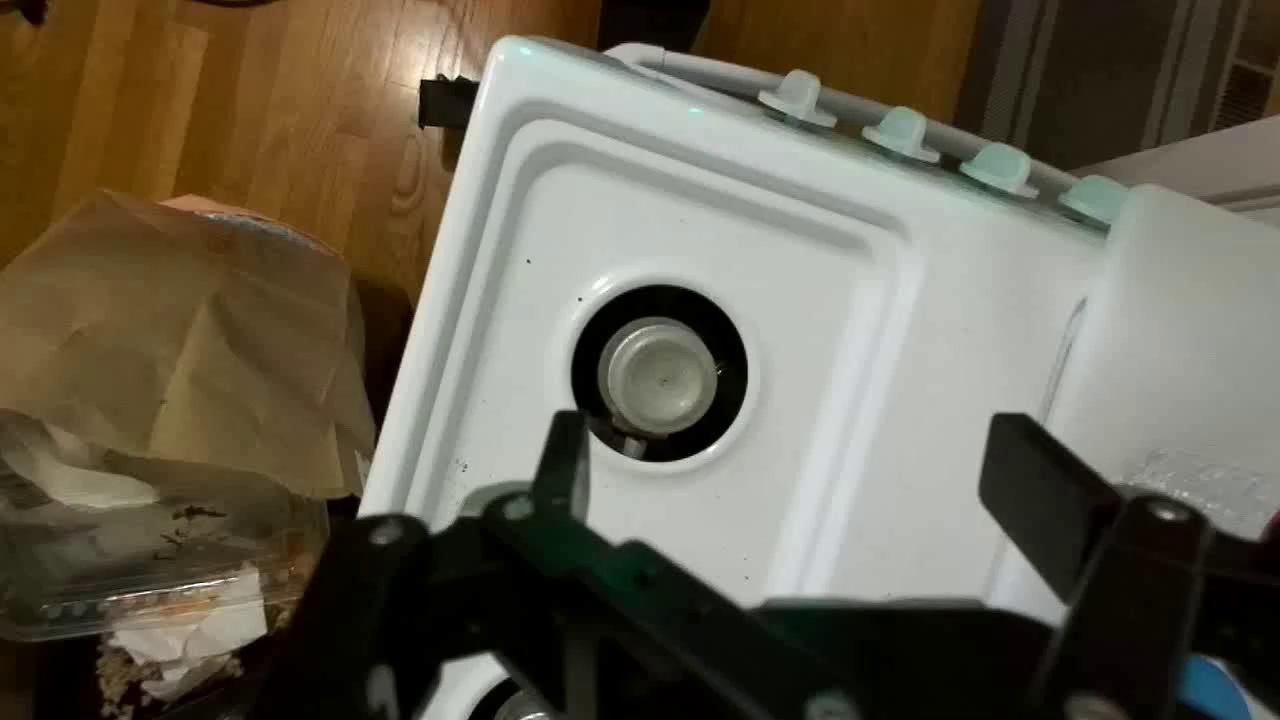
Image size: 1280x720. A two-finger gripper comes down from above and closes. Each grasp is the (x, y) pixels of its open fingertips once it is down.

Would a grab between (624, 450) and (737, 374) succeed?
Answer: No

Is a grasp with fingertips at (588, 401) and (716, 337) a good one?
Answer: Yes

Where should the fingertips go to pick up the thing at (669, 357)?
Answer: [[616, 441], [700, 312]]

